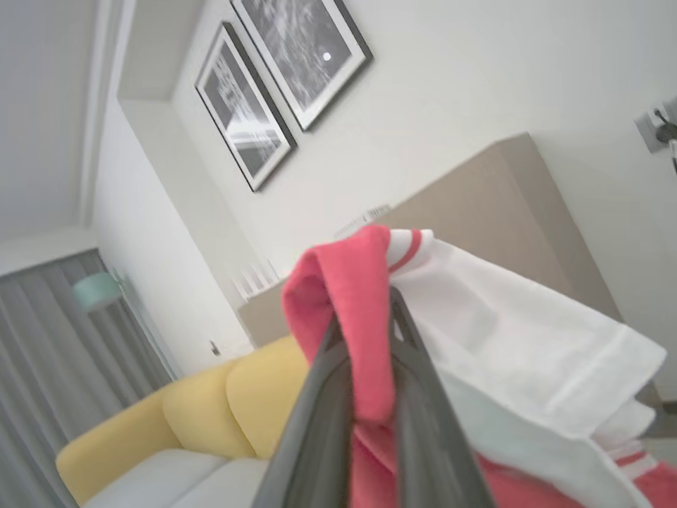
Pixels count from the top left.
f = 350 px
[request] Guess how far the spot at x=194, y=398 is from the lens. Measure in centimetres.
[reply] Around 199.8 centimetres.
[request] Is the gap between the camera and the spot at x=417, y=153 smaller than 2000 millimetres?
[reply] Yep.
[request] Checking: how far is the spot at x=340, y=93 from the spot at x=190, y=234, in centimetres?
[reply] Around 113.9 centimetres.
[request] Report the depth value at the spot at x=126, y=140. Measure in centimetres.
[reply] Around 223.8 centimetres.
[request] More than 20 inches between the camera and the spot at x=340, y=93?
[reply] Yep.
